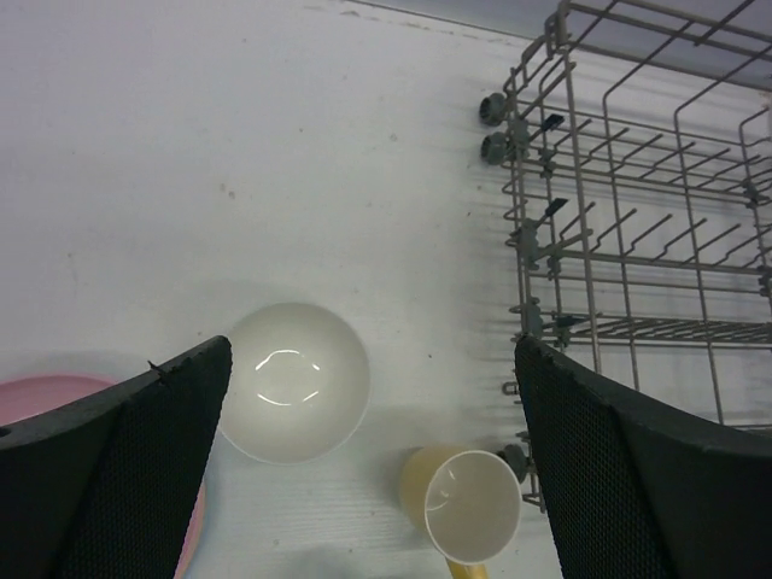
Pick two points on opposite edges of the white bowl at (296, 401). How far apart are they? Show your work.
Actual size: about 13.3 cm
Edge pixels: (288, 464), (306, 304)
Apparent size = sqrt((306 - 288)^2 + (464 - 304)^2) = 161 px
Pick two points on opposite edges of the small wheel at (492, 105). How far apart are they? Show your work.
Actual size: about 3.4 cm
Edge pixels: (492, 93), (492, 126)
Apparent size = 126 - 93 = 33 px
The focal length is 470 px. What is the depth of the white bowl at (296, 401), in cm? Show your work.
Depth = focal length * actual size / apparent size = 470 * 13.3 / 161 = 38.8 cm
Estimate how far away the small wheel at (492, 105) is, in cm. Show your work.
Depth = focal length * actual size / apparent size = 470 * 3.4 / 33 = 48.4 cm
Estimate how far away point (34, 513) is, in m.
0.07
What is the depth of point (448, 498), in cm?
43.8
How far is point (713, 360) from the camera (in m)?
0.55
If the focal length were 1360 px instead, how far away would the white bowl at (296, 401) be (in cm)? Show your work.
Depth = focal length * actual size / apparent size = 1360 * 13.3 / 161 = 112.3 cm
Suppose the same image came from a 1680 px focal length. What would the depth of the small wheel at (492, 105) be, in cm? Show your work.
Depth = focal length * actual size / apparent size = 1680 * 3.4 / 33 = 173.1 cm
